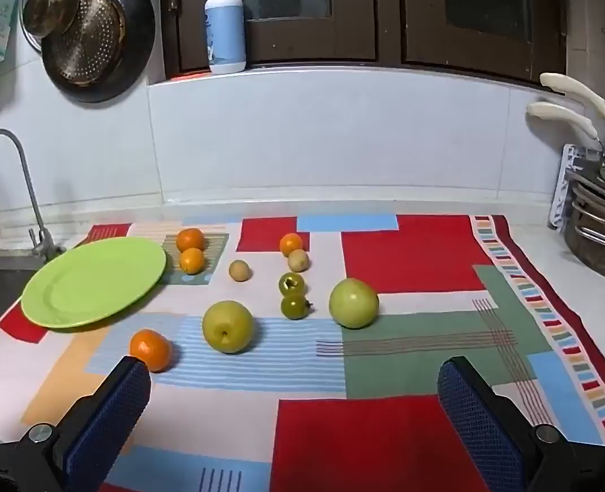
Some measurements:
From where this photo was taken, how far away is the spot at (79,212)?
1) 1009mm
2) 571mm
2
Roughly how far is the spot at (486,268) from the spot at (464,390) in the actual scene?
1) 54mm
2) 106mm
3) 403mm
4) 206mm
3
How far is the spot at (361,471) away from the spot at (458,384)?
1) 163mm
2) 79mm
1
What's the camera depth reading for the spot at (160,183)?
1) 558mm
2) 356mm
3) 1371mm
4) 875mm
1
Which is the closer of the two, the spot at (486,268) or the spot at (458,384)?
1) the spot at (458,384)
2) the spot at (486,268)
1
Can you tell if the spot at (387,85) is more than 700mm away from the camera?
1) Yes
2) No
2
